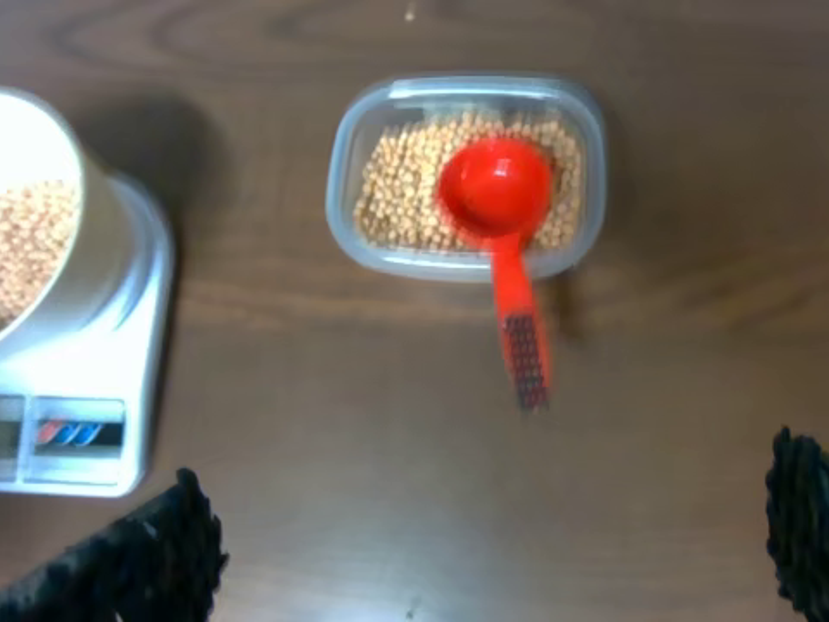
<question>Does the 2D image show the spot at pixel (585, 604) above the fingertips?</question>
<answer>no</answer>
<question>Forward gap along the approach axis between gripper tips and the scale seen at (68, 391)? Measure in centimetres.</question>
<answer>approximately 23.7 cm</answer>
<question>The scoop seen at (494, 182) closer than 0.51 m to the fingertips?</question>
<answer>yes</answer>
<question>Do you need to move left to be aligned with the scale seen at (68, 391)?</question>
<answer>yes</answer>
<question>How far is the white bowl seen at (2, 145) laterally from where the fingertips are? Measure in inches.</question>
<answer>left by 12.0 in</answer>
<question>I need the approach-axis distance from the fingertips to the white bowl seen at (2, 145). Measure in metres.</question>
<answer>approximately 0.295 m</answer>
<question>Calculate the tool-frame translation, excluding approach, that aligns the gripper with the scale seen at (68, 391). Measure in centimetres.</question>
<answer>left by 26.8 cm / down by 13.1 cm</answer>
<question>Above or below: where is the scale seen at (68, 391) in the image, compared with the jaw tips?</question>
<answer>above</answer>
